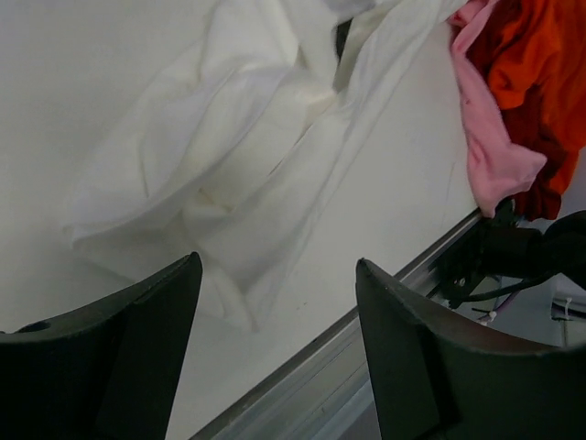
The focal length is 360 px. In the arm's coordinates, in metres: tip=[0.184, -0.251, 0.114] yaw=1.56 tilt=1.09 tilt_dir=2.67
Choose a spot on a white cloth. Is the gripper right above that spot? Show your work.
White cloth: pixel (226, 160)
Going straight down, the gripper lands at: (185, 254)
Gap right in the image ≈ 0.001 m
Gap up in the image ≈ 0.050 m
Image right, in the arm's axes = (cos(yaw), sin(yaw)) = (cos(1.56), sin(1.56)) = (0.011, 1.000)
Image up, in the arm's axes = (-sin(yaw), cos(yaw)) = (-1.000, 0.011)
Move = gap right × image right + gap up × image up = 0.001 × (0.011, 1.000) + 0.050 × (-1.000, 0.011) = (-0.050, 0.002) m
Target = tip + move = (0.184, -0.251) + (-0.050, 0.002) = (0.134, -0.249) m
Distance to move = √((-0.050)² + 0.002²) = 0.050 m
Lined up (within 0.02 m)? 0.050 ≥ 0.02, so no
